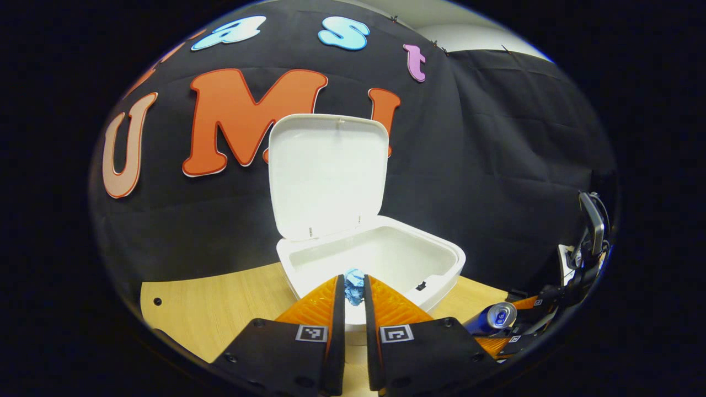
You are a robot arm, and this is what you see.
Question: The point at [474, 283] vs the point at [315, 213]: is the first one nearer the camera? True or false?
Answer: False.

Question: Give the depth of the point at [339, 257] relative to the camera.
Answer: About 12 inches.

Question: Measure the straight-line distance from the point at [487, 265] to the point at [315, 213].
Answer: About 35 inches.

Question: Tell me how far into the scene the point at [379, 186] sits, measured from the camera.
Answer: About 12 inches.

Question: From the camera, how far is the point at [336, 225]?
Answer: About 12 inches.

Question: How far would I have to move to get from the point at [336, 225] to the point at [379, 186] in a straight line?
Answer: About 4 inches.

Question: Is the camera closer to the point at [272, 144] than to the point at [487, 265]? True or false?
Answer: True.

